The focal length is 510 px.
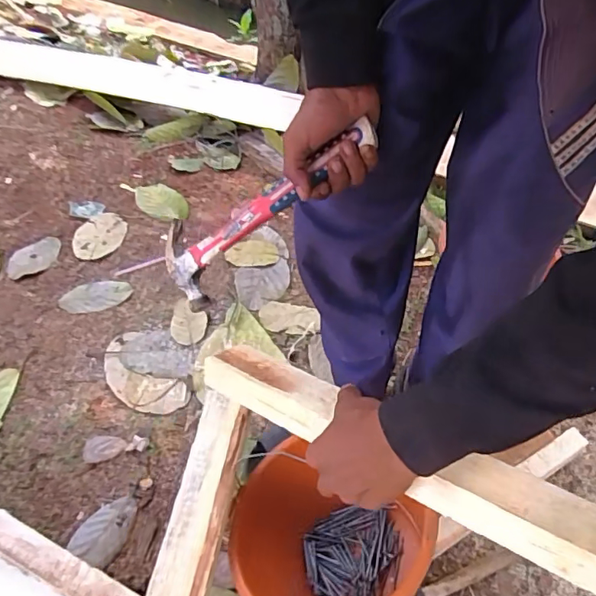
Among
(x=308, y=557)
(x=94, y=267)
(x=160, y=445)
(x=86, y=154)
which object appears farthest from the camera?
(x=86, y=154)

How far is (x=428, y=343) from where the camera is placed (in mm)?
750

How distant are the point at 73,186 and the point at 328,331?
98.9 centimetres

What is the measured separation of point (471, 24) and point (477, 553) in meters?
0.72

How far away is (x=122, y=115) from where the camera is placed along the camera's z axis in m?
1.72

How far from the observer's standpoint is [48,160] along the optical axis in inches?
59.69

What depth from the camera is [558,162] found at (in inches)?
18.75

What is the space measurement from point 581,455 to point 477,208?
59.5 centimetres

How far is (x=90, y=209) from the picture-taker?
4.389 ft

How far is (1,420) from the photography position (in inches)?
35.90

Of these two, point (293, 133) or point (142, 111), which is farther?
point (142, 111)

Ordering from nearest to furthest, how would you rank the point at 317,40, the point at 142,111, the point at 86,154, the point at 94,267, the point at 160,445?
the point at 317,40 → the point at 160,445 → the point at 94,267 → the point at 86,154 → the point at 142,111

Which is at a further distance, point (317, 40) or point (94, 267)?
point (94, 267)

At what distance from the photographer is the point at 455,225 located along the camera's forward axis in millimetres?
598

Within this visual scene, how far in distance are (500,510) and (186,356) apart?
744 millimetres

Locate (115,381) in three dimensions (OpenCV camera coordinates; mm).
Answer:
(-330, 155, 973)

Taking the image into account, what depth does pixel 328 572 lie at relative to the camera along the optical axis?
680 mm

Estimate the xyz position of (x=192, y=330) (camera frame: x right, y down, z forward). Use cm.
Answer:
(-20.8, 6.7, 106.0)

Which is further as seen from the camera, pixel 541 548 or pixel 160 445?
pixel 160 445

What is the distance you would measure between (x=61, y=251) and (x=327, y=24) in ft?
3.11

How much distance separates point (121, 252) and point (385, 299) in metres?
0.75

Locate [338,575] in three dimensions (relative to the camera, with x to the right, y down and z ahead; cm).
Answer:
(5.6, 37.7, 67.6)

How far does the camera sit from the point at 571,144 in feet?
1.52
